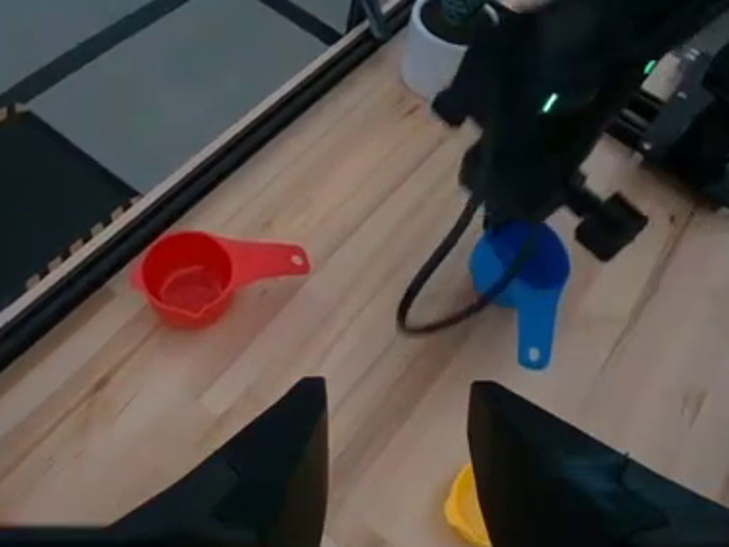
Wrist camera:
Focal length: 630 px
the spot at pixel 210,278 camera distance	539 mm
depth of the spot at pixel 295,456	73 mm
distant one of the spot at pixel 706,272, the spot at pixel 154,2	the spot at pixel 154,2
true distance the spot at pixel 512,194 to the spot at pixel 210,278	267 mm
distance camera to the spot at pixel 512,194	415 mm
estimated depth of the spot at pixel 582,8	351 mm
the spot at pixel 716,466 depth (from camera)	535 mm
